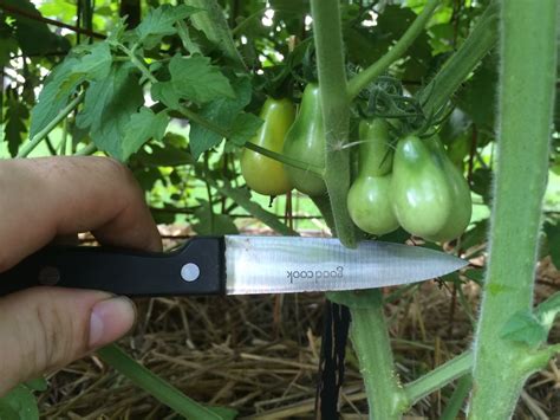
### Say the depth of the green leaf @ (111,108).
390 mm.

### What distance separates the pear-shaped tomato @ (372,181) from the camera?
376 mm.

### The tomato cluster @ (378,178) — depth?
379 mm.

